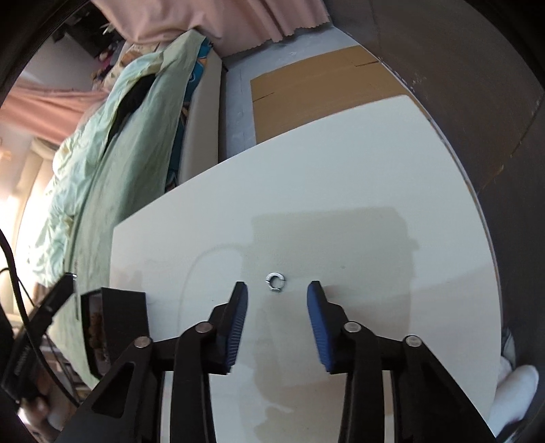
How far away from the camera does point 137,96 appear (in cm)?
45.4

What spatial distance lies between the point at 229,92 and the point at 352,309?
1301 mm

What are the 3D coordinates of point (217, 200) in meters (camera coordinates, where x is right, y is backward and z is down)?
(-0.054, -0.189, -0.032)

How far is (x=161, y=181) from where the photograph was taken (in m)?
0.432

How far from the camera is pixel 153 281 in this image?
204mm

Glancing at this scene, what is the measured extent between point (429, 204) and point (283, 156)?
12.0cm

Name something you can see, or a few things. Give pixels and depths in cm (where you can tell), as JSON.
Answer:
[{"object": "small silver ring", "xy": [276, 282]}, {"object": "dark box", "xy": [116, 327], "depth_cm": 15.4}, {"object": "white worktop", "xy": [358, 177], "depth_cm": 13.6}]

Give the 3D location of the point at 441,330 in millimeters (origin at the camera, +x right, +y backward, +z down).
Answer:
(101, -88, 58)

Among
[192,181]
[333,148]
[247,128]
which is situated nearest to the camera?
[333,148]

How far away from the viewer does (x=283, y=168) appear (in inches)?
6.52

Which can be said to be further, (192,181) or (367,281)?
(192,181)

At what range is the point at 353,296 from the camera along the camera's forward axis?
12.1 centimetres

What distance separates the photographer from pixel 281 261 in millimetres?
148

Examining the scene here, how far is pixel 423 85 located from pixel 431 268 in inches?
30.08

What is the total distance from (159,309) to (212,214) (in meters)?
0.119

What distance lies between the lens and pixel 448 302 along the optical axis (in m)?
0.090

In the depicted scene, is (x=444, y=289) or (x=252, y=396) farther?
(x=252, y=396)

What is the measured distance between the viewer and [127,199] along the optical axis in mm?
336
